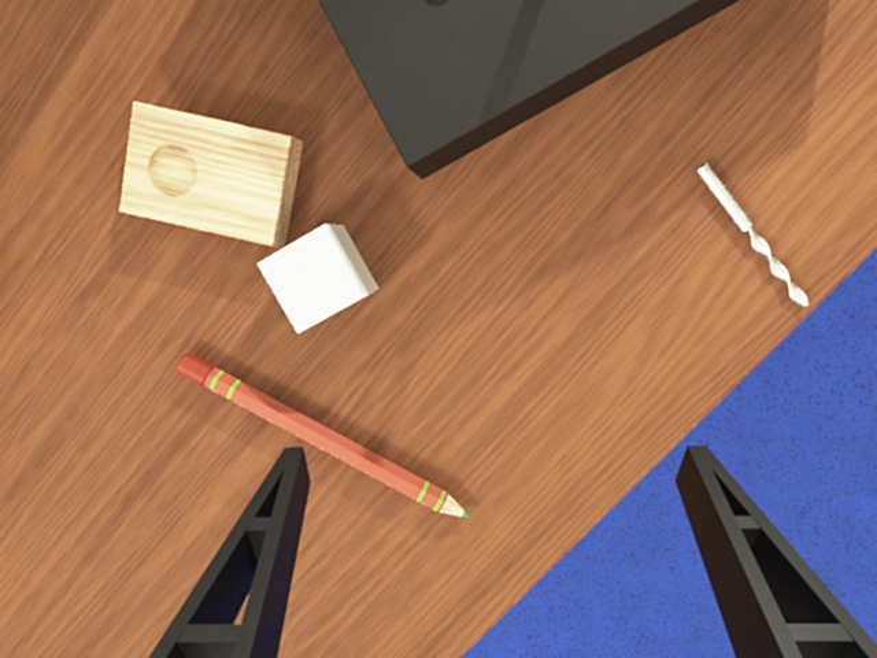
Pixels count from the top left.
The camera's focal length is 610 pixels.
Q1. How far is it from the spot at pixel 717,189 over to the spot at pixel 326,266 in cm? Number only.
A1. 16.1

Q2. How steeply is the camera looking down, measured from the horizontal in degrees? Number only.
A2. 80

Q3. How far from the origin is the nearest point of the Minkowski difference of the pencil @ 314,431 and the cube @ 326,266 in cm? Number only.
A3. 4.0

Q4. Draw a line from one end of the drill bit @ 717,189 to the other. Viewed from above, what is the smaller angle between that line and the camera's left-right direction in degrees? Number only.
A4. 51

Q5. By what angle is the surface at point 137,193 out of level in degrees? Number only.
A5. 0

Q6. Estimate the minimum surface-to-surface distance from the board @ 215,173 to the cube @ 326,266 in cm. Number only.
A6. 0.5

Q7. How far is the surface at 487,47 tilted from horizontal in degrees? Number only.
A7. 0

